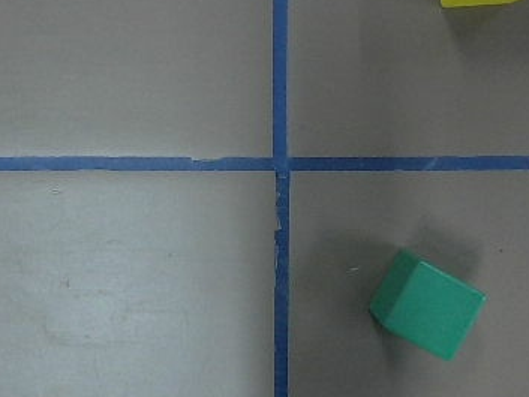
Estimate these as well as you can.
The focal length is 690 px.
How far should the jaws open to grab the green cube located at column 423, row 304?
Around 2.5 inches
